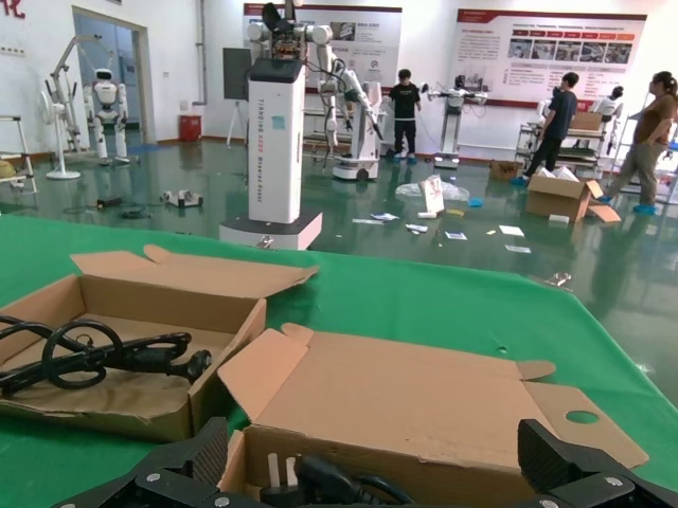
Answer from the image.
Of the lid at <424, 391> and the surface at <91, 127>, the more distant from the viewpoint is the surface at <91, 127>.
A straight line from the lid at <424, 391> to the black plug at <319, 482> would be 0.5 feet long.
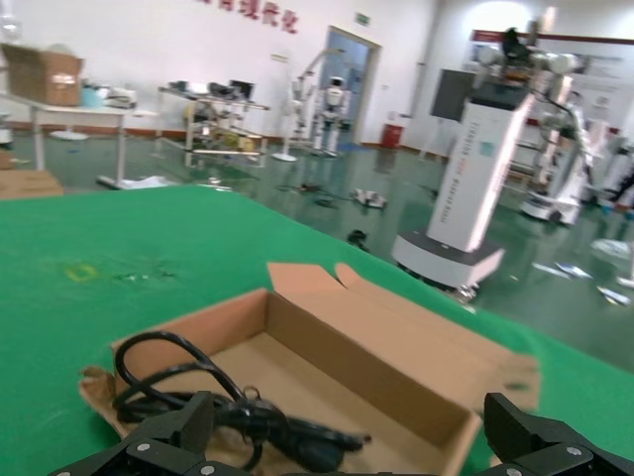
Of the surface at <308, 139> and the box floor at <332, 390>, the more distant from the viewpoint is the surface at <308, 139>.
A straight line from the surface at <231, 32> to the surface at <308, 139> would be 6.0 feet long.
